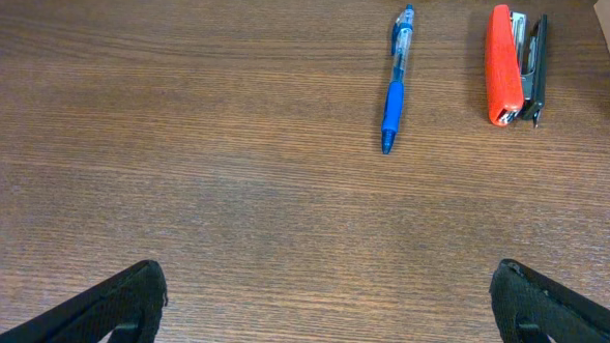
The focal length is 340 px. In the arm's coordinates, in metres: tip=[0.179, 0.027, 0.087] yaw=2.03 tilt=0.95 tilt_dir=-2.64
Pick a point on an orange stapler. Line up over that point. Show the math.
Orange stapler: at (514, 75)
Where the gripper would land: (340, 306)
Offset right in the image ≈ 0.120 m
Offset up in the image ≈ 0.141 m
Image right, in the arm's axes = (cos(yaw), sin(yaw)) = (cos(2.03), sin(2.03)) = (-0.443, 0.896)
Image up, in the arm's axes = (-sin(yaw), cos(yaw)) = (-0.896, -0.443)
Move = offset right * image right + offset up * image up = 0.120 * (-0.443, 0.896) + 0.141 * (-0.896, -0.443) = (-0.179, 0.045) m
New position = tip + move = (0.179, 0.027) + (-0.179, 0.045) = (0.000, 0.072) m
Distance to move = sqrt((-0.179)^2 + 0.045^2) = 0.185 m
Lined up before the move (within 0.02 m)? 0.185 >= 0.02, so no
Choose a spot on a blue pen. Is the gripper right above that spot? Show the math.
Blue pen: at (401, 33)
Where the gripper would land: (340, 306)
Offset right in the image ≈ 0.050 m
Offset up in the image ≈ 0.198 m
Image right, in the arm's axes = (cos(yaw), sin(yaw)) = (cos(2.03), sin(2.03)) = (-0.443, 0.896)
Image up, in the arm's axes = (-sin(yaw), cos(yaw)) = (-0.896, -0.443)
Move = offset right * image right + offset up * image up = 0.050 * (-0.443, 0.896) + 0.198 * (-0.896, -0.443) = (-0.200, -0.043) m
New position = tip + move = (0.179, 0.027) + (-0.200, -0.043) = (-0.021, -0.016) m
Distance to move = sqrt((-0.200)^2 + (-0.043)^2) = 0.205 m
Lined up (within 0.02 m)? 0.205 >= 0.02, so no
